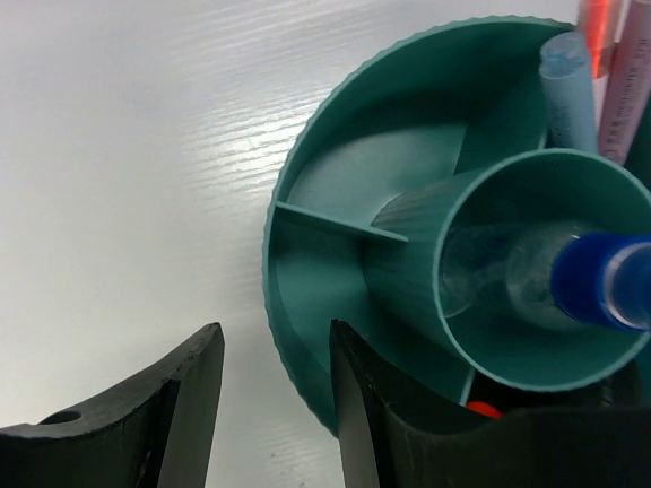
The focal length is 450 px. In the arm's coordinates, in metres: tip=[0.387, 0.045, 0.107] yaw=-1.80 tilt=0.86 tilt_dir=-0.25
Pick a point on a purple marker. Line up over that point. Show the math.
Purple marker: pixel (630, 85)
Going straight down, the gripper lands at: (278, 310)
Gap right in the image ≈ 0.102 m
Gap up in the image ≈ 0.072 m
Image right, in the arm's axes = (cos(yaw), sin(yaw)) = (cos(-1.80), sin(-1.80)) = (-0.227, -0.974)
Image up, in the arm's axes = (-sin(yaw), cos(yaw)) = (0.974, -0.227)
Move = gap right × image right + gap up × image up = 0.102 × (-0.227, -0.974) + 0.072 × (0.974, -0.227) = (0.047, -0.116) m
Goal = tip + move = (0.387, 0.045) + (0.047, -0.116) = (0.434, -0.071) m
Distance to move = √(0.047² + (-0.116)²) = 0.125 m
Already lined up (within 0.02 m)? 0.125 ≥ 0.02, so no
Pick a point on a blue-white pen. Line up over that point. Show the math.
Blue-white pen: pixel (566, 79)
Going straight down, the gripper lands at: (278, 310)
Gap right in the image ≈ 0.079 m
Gap up in the image ≈ 0.071 m
Image right, in the arm's axes = (cos(yaw), sin(yaw)) = (cos(-1.80), sin(-1.80)) = (-0.227, -0.974)
Image up, in the arm's axes = (-sin(yaw), cos(yaw)) = (0.974, -0.227)
Move = gap right × image right + gap up × image up = 0.079 × (-0.227, -0.974) + 0.071 × (0.974, -0.227) = (0.051, -0.093) m
Goal = tip + move = (0.387, 0.045) + (0.051, -0.093) = (0.438, -0.048) m
Distance to move = √(0.051² + (-0.093)²) = 0.106 m
Already lined up (within 0.02 m)? 0.106 ≥ 0.02, so no
